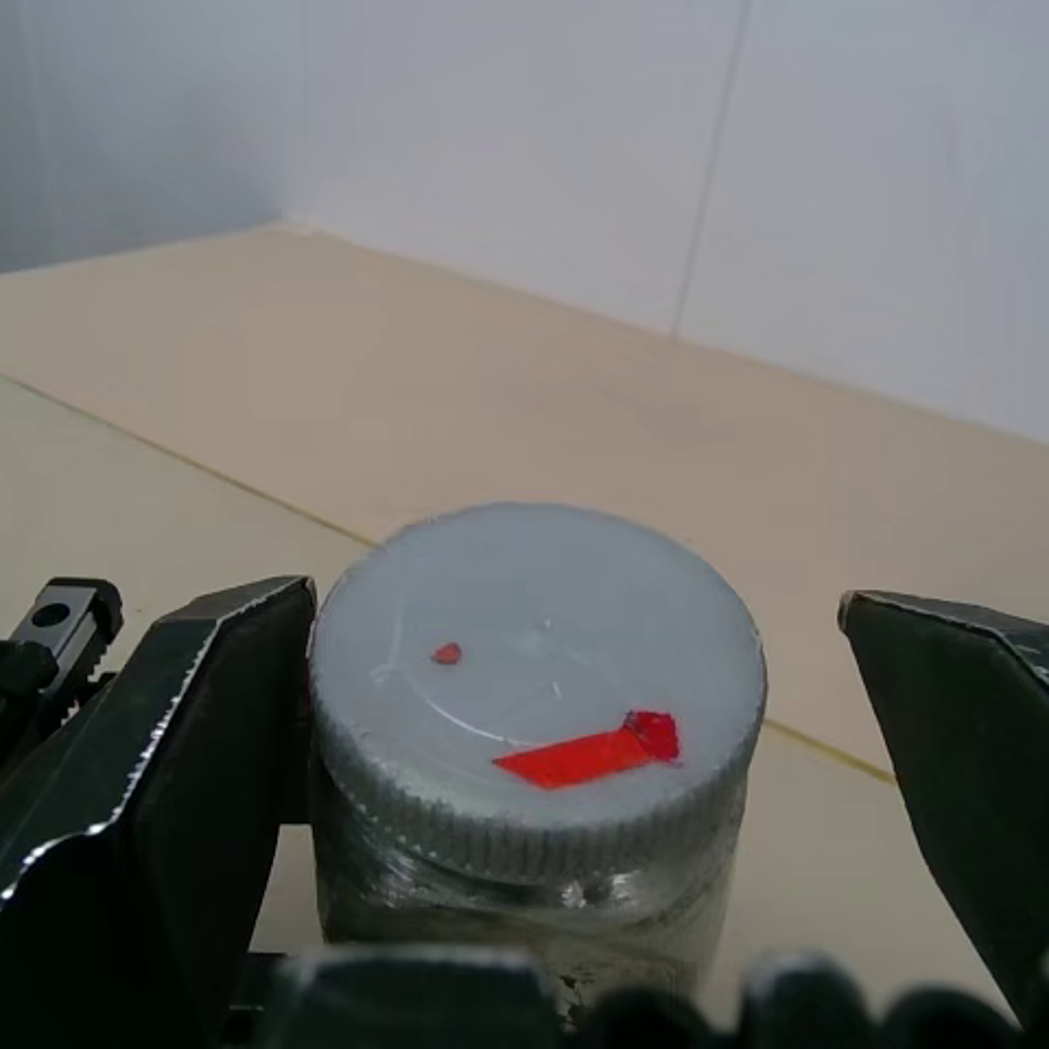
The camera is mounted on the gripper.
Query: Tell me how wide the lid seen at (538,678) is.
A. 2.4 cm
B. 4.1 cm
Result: B
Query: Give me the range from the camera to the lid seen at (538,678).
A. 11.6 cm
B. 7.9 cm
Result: B
